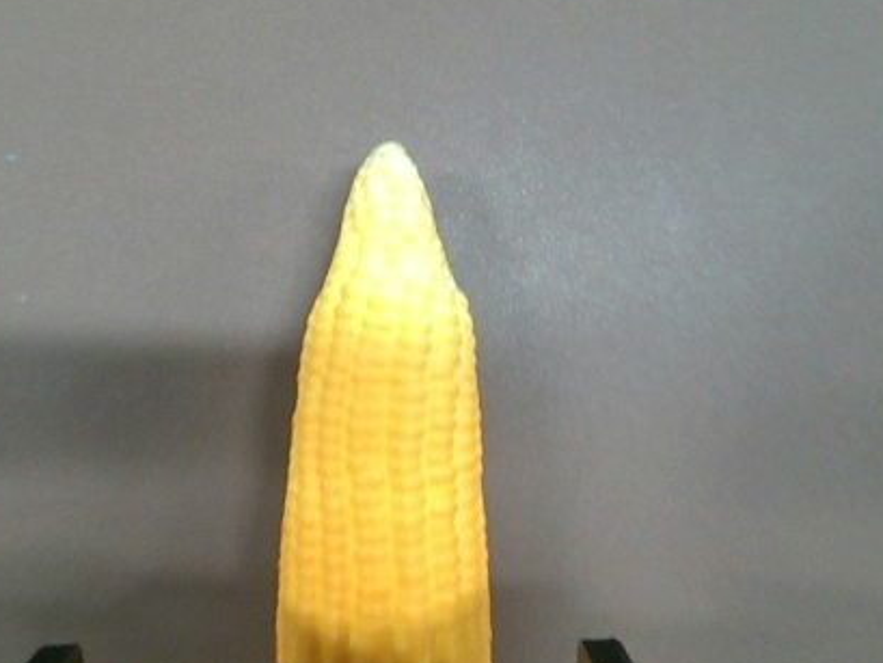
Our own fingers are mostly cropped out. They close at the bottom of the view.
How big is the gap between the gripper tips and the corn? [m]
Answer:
0.022
